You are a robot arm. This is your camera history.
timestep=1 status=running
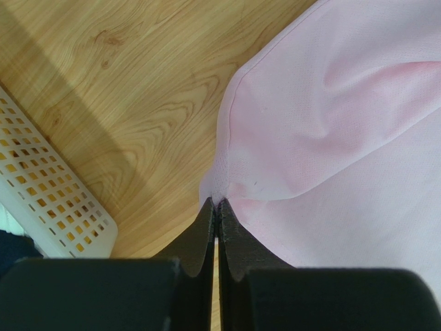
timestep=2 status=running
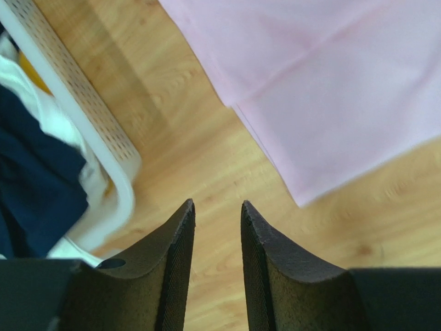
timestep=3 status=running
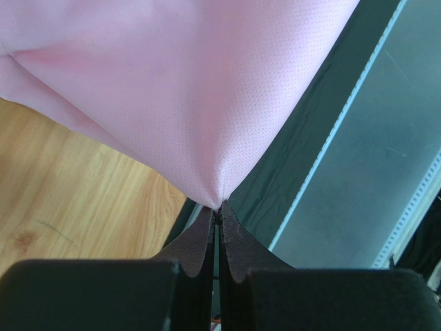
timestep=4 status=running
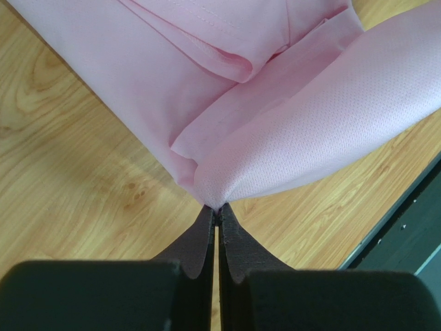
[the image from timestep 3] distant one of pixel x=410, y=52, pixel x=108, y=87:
Pixel x=410, y=52
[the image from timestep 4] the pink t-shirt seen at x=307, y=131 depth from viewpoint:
14 centimetres
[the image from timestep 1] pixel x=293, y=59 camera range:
21 centimetres
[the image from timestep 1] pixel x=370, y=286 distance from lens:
3 centimetres
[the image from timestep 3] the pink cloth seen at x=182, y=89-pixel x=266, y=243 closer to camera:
The pink cloth seen at x=182, y=89
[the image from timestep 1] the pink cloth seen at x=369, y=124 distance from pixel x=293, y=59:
7 centimetres
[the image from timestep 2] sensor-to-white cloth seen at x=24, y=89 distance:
27 centimetres
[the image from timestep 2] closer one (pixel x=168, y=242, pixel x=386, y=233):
Pixel x=168, y=242
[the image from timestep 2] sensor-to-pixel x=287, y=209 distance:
33 centimetres
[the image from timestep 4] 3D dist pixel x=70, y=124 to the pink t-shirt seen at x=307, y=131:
16 centimetres
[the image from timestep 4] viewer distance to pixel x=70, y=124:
21 centimetres
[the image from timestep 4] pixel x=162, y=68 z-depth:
22 centimetres
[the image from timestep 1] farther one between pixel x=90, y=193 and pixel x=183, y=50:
Pixel x=90, y=193
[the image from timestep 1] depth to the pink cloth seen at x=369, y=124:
22 centimetres
